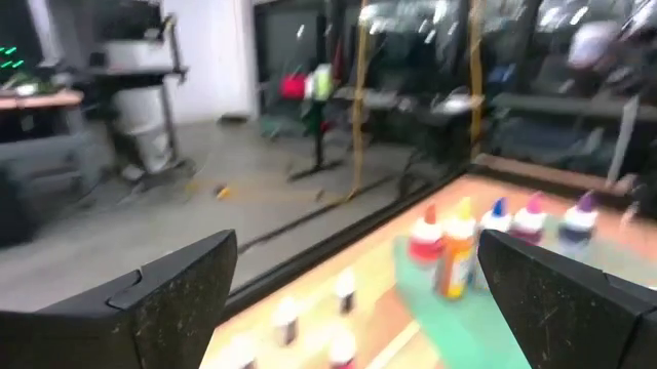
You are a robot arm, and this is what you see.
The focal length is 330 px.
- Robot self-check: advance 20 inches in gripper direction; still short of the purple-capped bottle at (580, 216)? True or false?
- false
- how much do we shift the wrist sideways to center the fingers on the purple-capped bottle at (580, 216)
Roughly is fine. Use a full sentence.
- Lining my fingers up with the purple-capped bottle at (580, 216) takes a sideways move of 28 centimetres to the right.
